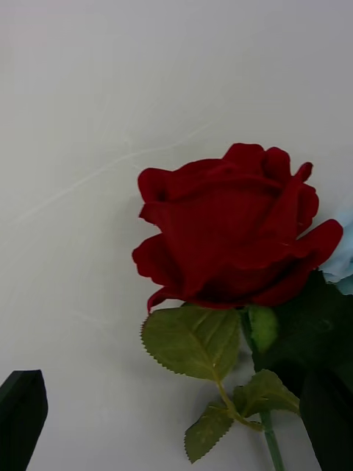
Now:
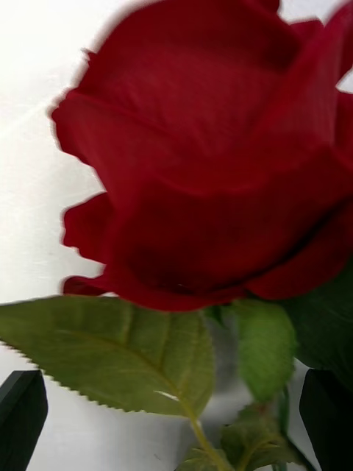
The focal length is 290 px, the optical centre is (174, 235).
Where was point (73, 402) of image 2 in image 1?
[118, 382]
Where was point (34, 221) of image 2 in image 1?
[94, 250]
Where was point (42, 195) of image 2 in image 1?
[101, 231]
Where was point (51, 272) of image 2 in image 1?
[105, 287]
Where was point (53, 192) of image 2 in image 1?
[109, 230]
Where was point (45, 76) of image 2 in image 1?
[106, 149]
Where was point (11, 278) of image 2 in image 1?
[74, 291]
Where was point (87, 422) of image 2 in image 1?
[129, 397]
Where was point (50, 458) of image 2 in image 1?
[99, 424]
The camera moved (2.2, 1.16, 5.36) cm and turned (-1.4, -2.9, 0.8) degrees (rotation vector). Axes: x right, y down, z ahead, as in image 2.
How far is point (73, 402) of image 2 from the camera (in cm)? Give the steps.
Same point in image 1: (118, 382)
Lens distortion: small
Corrected for the turn = (118, 382) rotated by (1.4, 2.9, -0.8) degrees = (136, 373)
Shift in x = 136 - 73 = 63 px
Pixels from centre = 136 - 174 = -38 px
Depth = (focal length · move right - pixels from centre · move ahead) / shift = (290 · 2.2 - (-38) · 5.36) / 63 = (638 - (-203.68)) / 63 = 841.68 / 63 = 13.4 cm
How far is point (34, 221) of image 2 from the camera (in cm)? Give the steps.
Same point in image 1: (94, 250)
Lens distortion: small
Corrected for the turn = (94, 250) rotated by (1.4, 2.9, -0.8) degrees = (110, 244)
Shift in x = 110 - 34 = 76 px
Pixels from centre = 110 - 174 = -64 px
Depth = (focal length · move right - pixels from centre · move ahead) / shift = (290 · 2.2 - (-64) · 5.36) / 76 = (638 - (-343.04)) / 76 = 981.04 / 76 = 12.9 cm
